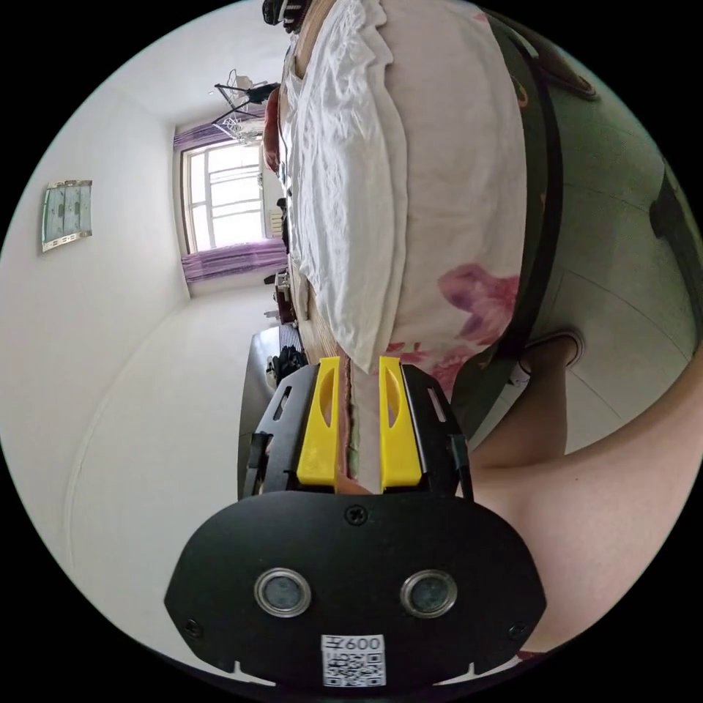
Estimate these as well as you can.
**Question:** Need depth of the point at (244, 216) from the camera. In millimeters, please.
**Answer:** Approx. 3293 mm

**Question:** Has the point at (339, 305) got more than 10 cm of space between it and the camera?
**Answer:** Yes

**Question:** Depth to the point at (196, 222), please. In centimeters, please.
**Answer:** Approx. 296.4 cm

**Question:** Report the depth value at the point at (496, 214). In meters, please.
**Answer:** Approx. 0.145 m

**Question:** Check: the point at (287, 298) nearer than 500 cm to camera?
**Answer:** Yes

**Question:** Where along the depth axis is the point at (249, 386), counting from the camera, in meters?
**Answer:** Approx. 1.823 m

